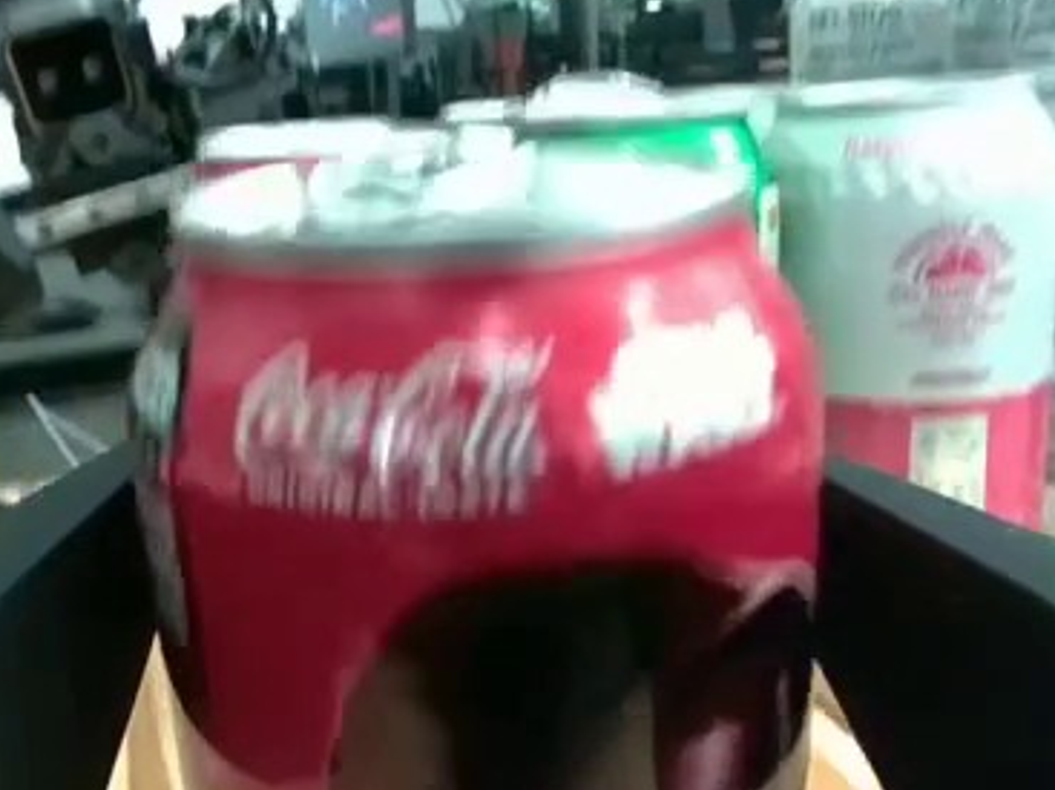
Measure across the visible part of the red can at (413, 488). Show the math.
Physical span: about 5.8 cm
Endpoints: (139, 488), (817, 488)
Span in pixels = 817 - 139 = 678 px
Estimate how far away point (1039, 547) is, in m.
0.08
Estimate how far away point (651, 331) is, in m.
0.07
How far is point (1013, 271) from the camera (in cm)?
19.3
